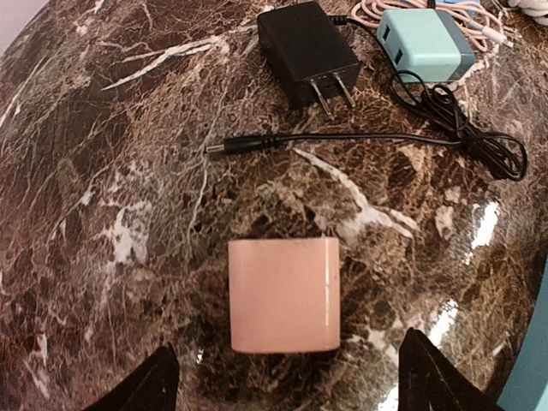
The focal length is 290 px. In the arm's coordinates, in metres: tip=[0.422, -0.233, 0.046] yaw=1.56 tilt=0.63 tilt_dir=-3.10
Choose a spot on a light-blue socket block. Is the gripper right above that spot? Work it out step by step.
Light-blue socket block: pixel (425, 43)
Where the gripper would land: (274, 359)
Gap right in the image ≈ 0.080 m
Gap up in the image ≈ 0.140 m
Image right, in the arm's axes = (cos(yaw), sin(yaw)) = (cos(1.56), sin(1.56)) = (0.011, 1.000)
Image up, in the arm's axes = (-sin(yaw), cos(yaw)) = (-1.000, 0.011)
Move = gap right × image right + gap up × image up = 0.080 × (0.011, 1.000) + 0.140 × (-1.000, 0.011) = (-0.139, 0.082) m
Target = tip + move = (0.422, -0.233) + (-0.139, 0.082) = (0.283, -0.151) m
Length of the move = √((-0.139)² + 0.082²) = 0.161 m
Lined up (within 0.02 m)? 0.161 ≥ 0.02, so no
